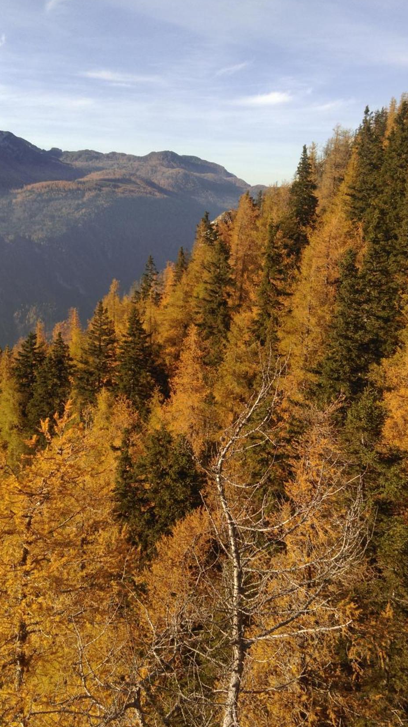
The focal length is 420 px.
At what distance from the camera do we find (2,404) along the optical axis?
1928 inches

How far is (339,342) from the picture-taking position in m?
24.8

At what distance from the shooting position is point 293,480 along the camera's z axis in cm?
2264

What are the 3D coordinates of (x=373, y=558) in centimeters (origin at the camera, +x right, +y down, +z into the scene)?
(693, 795, 1699)

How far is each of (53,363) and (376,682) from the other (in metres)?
40.3

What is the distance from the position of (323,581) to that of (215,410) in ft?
91.2

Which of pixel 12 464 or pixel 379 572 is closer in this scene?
pixel 379 572

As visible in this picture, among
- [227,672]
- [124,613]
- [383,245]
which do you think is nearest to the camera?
[227,672]

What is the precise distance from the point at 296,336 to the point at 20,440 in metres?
29.8

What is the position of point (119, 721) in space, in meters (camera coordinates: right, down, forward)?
(-1.17, 4.96, 5.86)

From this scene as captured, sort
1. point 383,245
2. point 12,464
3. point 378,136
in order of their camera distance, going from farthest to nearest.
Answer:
point 378,136 → point 12,464 → point 383,245

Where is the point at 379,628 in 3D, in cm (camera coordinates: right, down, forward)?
(600, 905, 1425)

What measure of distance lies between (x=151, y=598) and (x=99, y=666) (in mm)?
16442

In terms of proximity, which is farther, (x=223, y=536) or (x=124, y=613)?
(x=124, y=613)

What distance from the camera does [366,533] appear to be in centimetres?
591

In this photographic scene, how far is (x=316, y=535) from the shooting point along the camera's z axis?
1769 cm

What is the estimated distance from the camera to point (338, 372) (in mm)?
24167

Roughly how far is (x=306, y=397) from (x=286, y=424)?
4.54 metres

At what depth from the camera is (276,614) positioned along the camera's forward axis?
575 cm

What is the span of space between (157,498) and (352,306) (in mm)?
16322

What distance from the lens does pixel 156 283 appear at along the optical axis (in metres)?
70.5

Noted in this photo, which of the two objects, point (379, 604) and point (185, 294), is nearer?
point (379, 604)

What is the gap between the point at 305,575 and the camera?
12.8 metres
